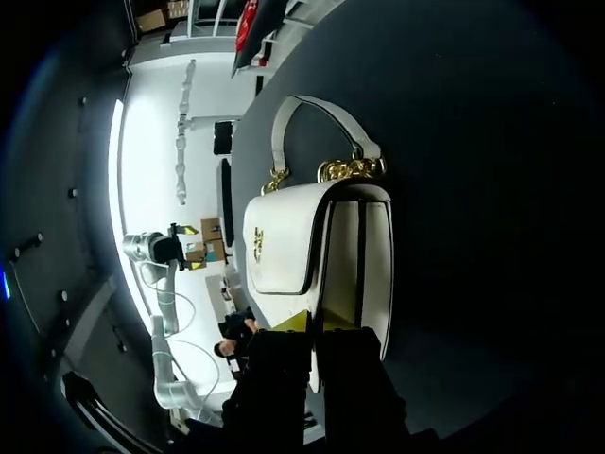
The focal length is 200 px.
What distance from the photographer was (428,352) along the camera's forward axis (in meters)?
0.096

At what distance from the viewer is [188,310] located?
109.91 inches

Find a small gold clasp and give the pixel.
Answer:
[257, 242]

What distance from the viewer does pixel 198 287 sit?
2893mm

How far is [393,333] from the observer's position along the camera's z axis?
0.122 m

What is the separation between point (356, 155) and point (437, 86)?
0.231 feet

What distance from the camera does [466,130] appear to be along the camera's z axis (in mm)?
65

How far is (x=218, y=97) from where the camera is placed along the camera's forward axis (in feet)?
7.791

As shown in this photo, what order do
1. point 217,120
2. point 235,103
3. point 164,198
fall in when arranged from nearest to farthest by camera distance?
point 217,120
point 164,198
point 235,103

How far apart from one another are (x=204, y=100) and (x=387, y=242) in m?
3.482

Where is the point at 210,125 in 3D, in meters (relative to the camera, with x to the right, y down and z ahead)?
(-1.115, -1.182, 1.726)

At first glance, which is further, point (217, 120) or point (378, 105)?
point (217, 120)

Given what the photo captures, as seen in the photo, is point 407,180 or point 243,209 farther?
point 243,209

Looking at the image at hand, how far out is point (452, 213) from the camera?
8.3cm

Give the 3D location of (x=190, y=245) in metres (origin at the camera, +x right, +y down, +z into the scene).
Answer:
(-1.731, 0.157, 2.442)

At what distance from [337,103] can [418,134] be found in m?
0.088

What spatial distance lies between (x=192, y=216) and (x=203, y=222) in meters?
0.297

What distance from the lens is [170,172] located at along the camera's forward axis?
225.7cm
